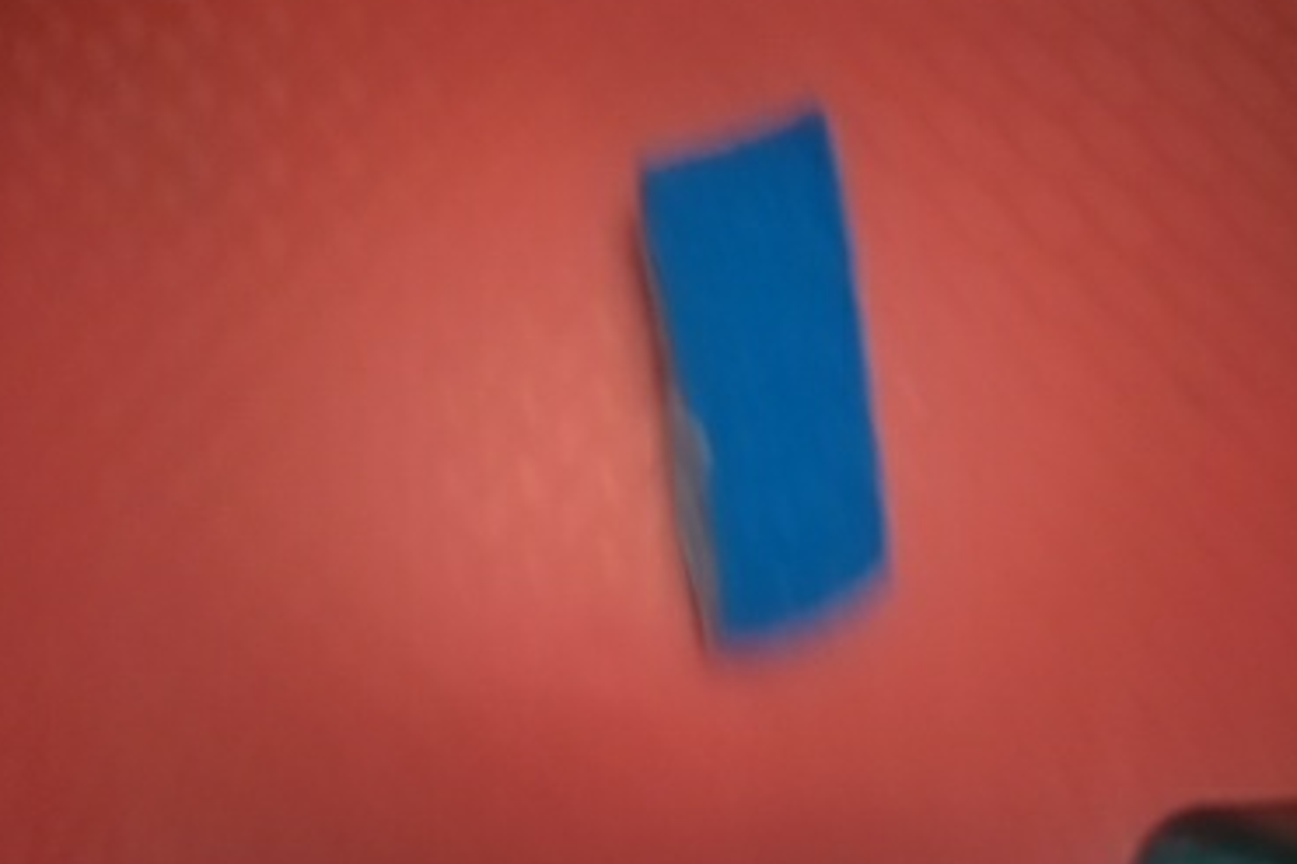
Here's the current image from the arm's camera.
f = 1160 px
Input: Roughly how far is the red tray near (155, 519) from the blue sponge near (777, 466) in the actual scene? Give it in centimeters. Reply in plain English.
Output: The 3D distance between the red tray near (155, 519) and the blue sponge near (777, 466) comes to 9.4 cm.
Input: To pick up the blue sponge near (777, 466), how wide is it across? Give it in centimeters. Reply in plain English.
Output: The span of the blue sponge near (777, 466) from edge to edge is 2.6 cm.
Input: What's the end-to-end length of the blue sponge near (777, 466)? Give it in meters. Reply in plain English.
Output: End to end, the blue sponge near (777, 466) spans about 0.066 m.
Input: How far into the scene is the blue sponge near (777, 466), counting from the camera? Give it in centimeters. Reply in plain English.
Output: The distance between the lens and the blue sponge near (777, 466) is 15.4 cm.
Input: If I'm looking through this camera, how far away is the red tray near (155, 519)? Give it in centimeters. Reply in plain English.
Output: The distance between the lens and the red tray near (155, 519) is 17.1 cm.
